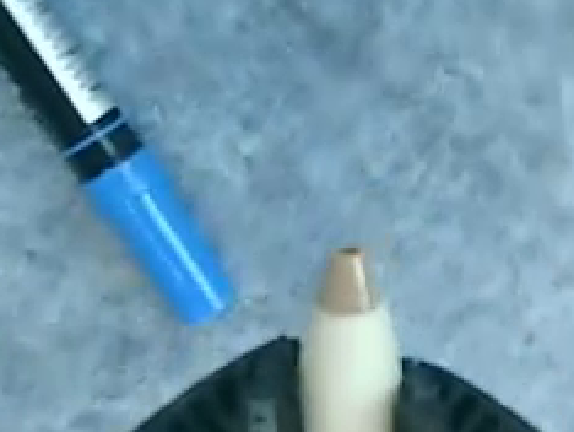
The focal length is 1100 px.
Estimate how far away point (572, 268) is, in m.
0.16
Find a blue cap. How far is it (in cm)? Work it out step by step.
Pixel: (136, 200)
Edges: (115, 165), (209, 317)
Apparent size = sqrt((209 - 115)^2 + (317 - 165)^2) = 179 px
Real size: about 2.5 cm
Depth = focal length * real size / apparent size = 1100 * 2.5 / 179 = 15.4 cm
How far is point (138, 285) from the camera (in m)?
0.16
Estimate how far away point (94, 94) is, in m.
0.14
